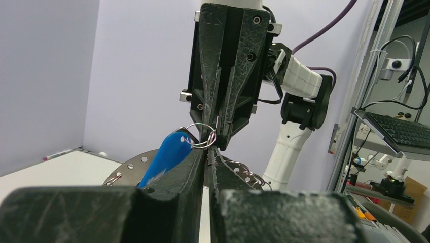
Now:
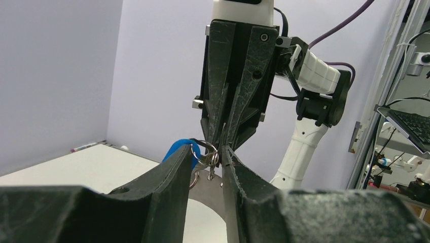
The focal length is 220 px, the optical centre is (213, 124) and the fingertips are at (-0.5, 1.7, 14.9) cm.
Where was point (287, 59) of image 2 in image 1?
[272, 62]
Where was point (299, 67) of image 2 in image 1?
[283, 72]
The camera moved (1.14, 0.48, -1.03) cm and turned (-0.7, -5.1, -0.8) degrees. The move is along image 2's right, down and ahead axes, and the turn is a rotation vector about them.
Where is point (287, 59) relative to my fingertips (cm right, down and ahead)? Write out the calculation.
Match in image 1: (272, 62)
Lens distortion: small
Without the rotation = (272, 62) rotated by (0.7, 5.1, 0.8) degrees = (295, 58)
Disparity in x = 295 - 287 = 8 px, too small to triangulate
Depth: about 30.9 cm
Right of the camera = (x - centre x) * depth / focal length = (287 - 213) * 30.9 / 220 = 10.4 cm
Down from the camera = (y - centre y) * depth / focal length = (59 - 124) * 30.9 / 220 = -9.1 cm
Offset = (right, down, depth) - fingertips = (10.4, -9.1, 30.9) - (-0.5, 1.7, 14.9) = (10.9, -10.8, 16.0) cm
Between the fingers? no
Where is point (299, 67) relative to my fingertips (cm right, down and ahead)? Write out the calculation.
Match in image 1: (283, 72)
Lens distortion: small
Without the rotation = (283, 72) rotated by (0.7, 5.1, 0.8) degrees = (306, 69)
Disparity in x = 306 - 299 = 7 px, too small to triangulate
Depth: about 34.4 cm
Right of the camera: about 13.6 cm
Down from the camera: about -9.0 cm
Offset = (right, down, depth) - fingertips = (13.6, -9.0, 34.4) - (-0.5, 1.7, 14.9) = (14.1, -10.7, 19.5) cm
Between the fingers? no
